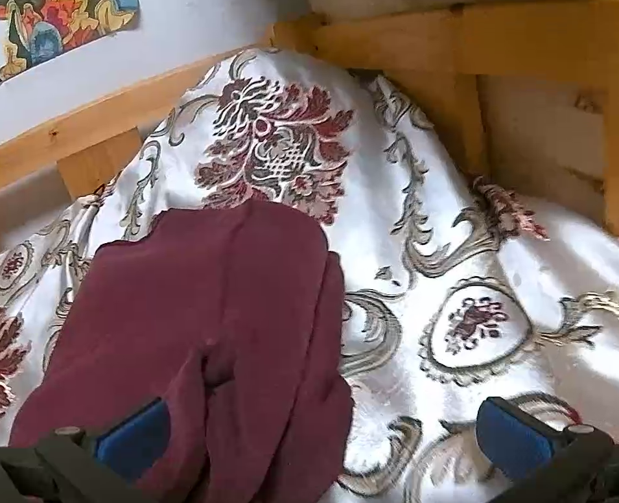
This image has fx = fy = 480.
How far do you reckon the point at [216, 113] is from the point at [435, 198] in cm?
24.9

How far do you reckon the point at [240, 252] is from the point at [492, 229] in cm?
16.3

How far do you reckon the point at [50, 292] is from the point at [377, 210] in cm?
31.1

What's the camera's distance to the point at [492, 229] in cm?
27.9

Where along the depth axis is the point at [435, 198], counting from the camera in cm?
32.6

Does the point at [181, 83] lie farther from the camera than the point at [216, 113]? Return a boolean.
True

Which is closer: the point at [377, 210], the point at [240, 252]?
point at [240, 252]

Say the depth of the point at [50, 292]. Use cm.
41.3

